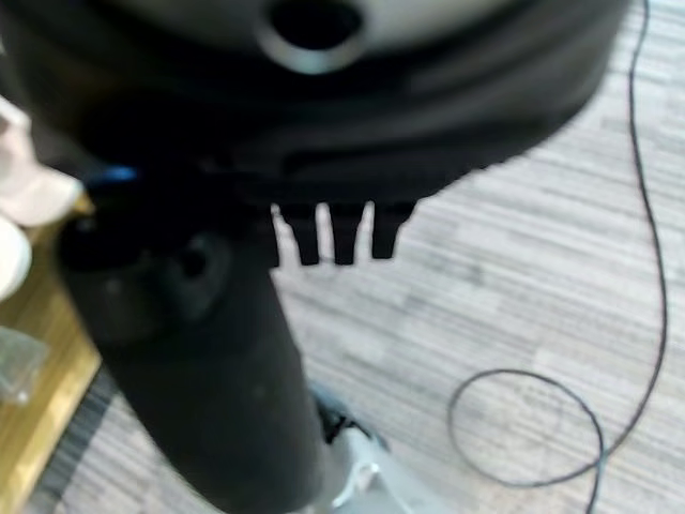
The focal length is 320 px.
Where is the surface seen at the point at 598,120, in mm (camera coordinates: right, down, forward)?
(450, -259, 563)

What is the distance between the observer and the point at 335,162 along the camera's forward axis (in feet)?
0.207

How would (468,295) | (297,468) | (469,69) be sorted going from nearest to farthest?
1. (469,69)
2. (297,468)
3. (468,295)

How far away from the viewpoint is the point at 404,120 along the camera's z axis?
65mm

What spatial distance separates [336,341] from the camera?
0.534 meters

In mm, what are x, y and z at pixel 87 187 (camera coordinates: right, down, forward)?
(-52, -17, 66)

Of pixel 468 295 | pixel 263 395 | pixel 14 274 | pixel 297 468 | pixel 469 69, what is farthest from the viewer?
pixel 468 295

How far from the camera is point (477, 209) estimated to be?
21.99 inches

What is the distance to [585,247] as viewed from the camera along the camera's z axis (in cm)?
51.0

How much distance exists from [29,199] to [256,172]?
16.58 inches

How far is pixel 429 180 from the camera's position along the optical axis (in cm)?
6.5

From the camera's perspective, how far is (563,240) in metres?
0.520

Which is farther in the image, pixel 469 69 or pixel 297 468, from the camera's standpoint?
pixel 297 468

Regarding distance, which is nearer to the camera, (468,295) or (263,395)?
(263,395)

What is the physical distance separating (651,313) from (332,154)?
0.611m

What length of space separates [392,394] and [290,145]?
49.2cm

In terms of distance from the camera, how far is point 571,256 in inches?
20.12

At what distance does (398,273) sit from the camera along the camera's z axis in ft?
1.803

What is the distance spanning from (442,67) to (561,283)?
552 millimetres

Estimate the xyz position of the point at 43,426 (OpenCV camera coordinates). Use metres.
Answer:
(-0.417, 0.221, 0.443)

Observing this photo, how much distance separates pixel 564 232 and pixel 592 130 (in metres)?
0.203

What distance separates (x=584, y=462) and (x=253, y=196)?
0.573 m

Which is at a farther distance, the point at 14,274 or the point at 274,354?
the point at 14,274
